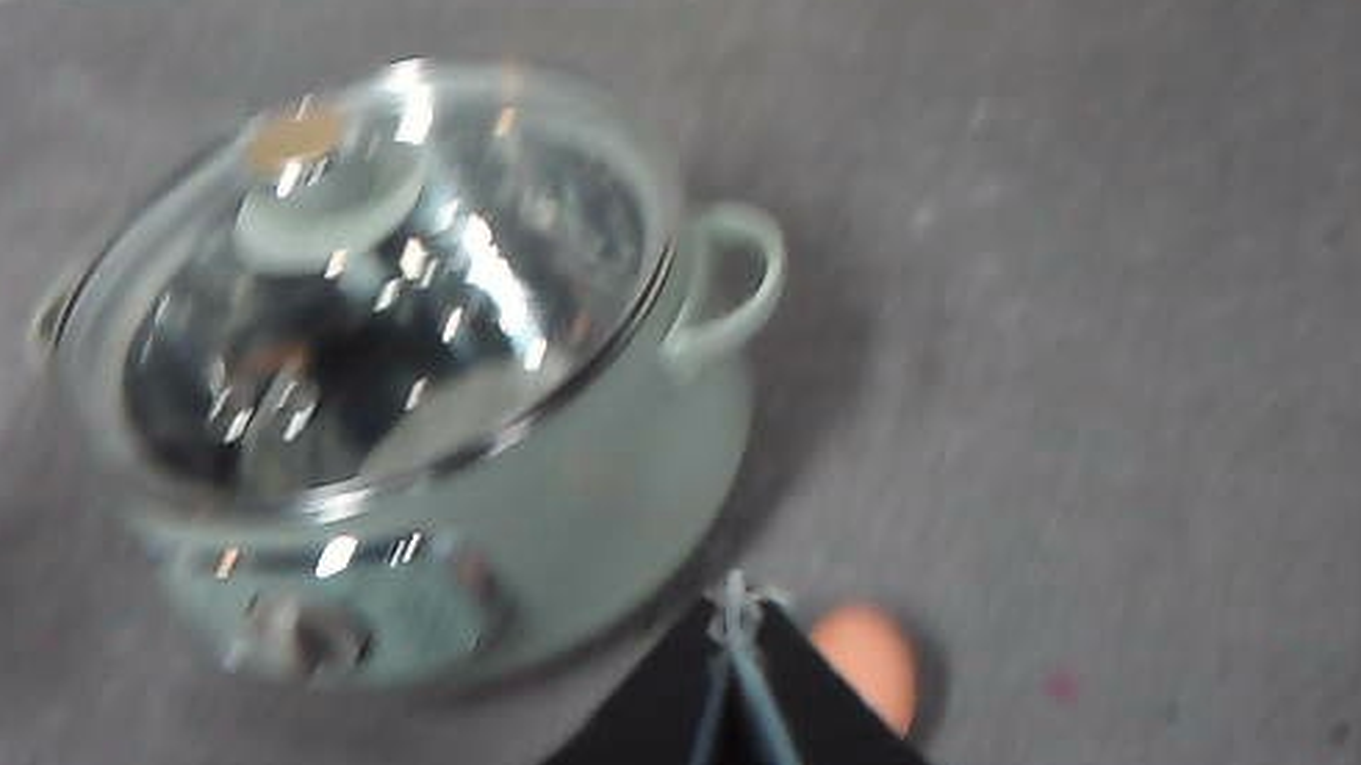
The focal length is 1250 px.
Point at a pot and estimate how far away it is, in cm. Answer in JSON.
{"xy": [406, 378], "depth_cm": 55.7}
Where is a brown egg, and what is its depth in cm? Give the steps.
Position in the image: (863, 641)
Opposite edges: (834, 611), (916, 701)
Span in the image = sqrt((916 - 834)^2 + (701 - 611)^2) = 122 px
Actual span: about 4.2 cm
Depth = focal length * actual span / span in the image = 1250 * 4.2 / 122 = 43.0 cm
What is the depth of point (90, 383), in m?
0.45
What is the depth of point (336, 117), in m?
0.43
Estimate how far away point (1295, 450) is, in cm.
48.6
